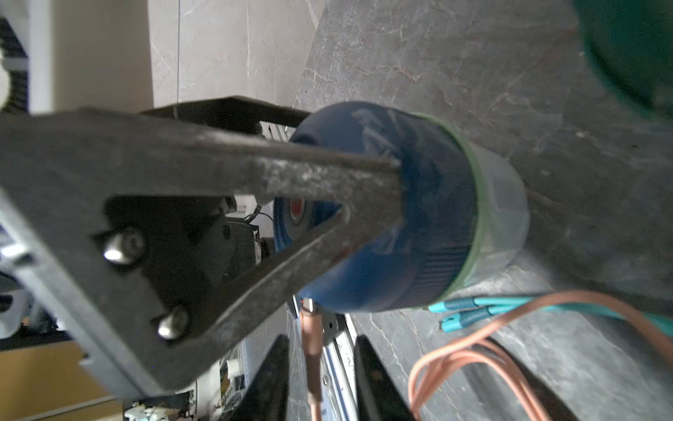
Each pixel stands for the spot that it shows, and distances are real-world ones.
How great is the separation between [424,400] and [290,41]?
0.486 m

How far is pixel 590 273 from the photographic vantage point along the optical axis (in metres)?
0.103

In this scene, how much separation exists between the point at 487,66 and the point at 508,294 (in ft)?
0.409

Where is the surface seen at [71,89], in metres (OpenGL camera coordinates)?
(-0.077, 0.035, -0.072)

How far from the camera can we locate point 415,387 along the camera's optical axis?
17.2 centimetres

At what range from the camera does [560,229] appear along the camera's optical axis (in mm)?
112

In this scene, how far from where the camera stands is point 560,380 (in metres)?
0.110

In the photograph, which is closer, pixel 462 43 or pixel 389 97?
pixel 462 43

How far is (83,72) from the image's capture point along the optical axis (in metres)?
0.075

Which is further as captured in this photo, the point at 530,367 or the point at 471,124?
the point at 471,124

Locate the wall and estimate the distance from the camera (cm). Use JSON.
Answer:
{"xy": [218, 47], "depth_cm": 40.0}

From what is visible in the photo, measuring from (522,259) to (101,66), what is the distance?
0.199 meters

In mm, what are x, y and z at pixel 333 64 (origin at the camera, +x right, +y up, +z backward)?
(12, 172, -298)

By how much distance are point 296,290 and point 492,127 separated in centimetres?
14.4

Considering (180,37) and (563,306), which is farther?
(180,37)

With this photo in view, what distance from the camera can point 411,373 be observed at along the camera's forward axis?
0.171m

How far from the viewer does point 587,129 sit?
10.5cm

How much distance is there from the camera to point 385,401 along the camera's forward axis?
0.206 ft
